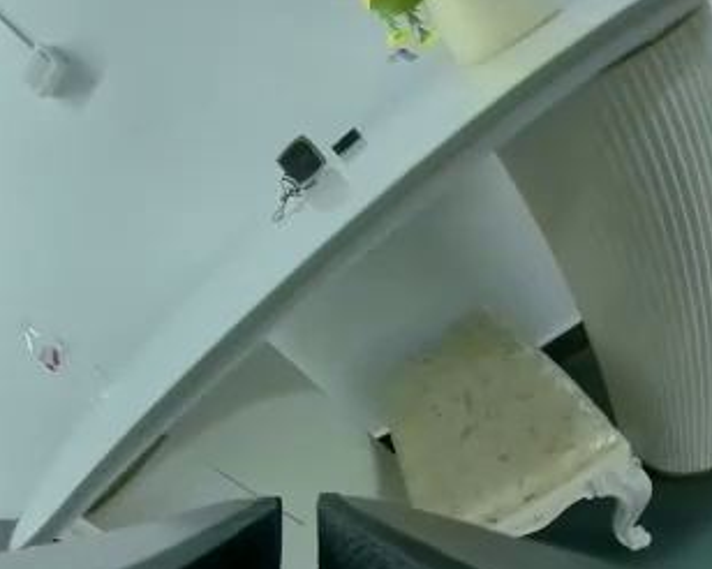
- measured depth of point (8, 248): 66 cm
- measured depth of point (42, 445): 99 cm
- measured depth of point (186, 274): 73 cm
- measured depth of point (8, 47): 47 cm
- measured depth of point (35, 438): 98 cm
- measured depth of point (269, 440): 39 cm
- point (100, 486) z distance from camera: 20 cm
